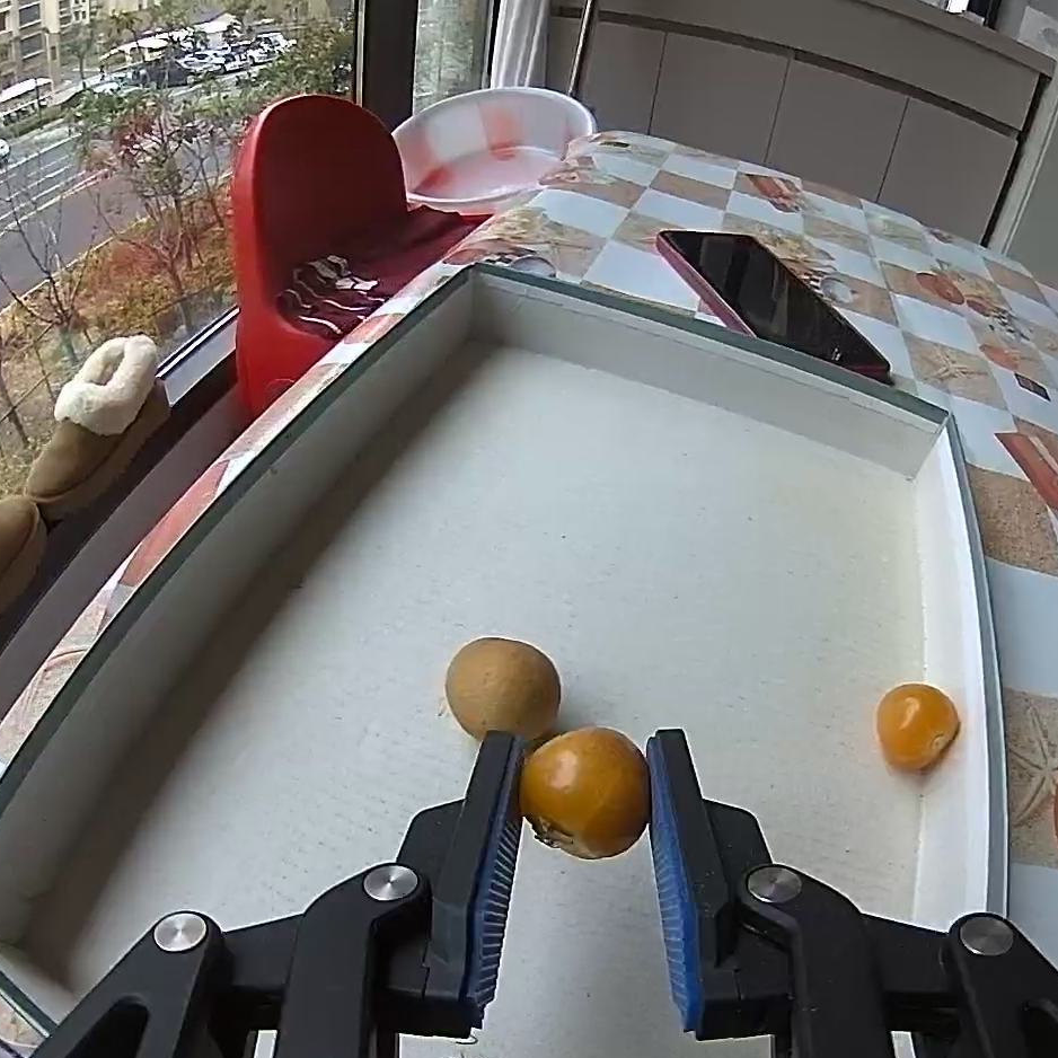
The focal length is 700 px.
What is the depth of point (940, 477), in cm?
24.1
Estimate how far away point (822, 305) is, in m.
0.361
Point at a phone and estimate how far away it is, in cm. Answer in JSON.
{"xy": [738, 278], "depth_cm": 36.6}
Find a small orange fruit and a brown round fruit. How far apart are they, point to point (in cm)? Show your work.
Small orange fruit: at (914, 720), depth ~ 16.8 cm
Brown round fruit: at (500, 685), depth ~ 14.9 cm
Gap across the image ~ 10.7 cm
Depth gap = 16.8 - 14.9 = 1.9 cm
Total distance = sqrt(gap across the image**2 + depth gap**2) = sqrt(10.7**2 + 1.9**2) = 10.9 cm
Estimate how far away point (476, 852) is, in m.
0.087
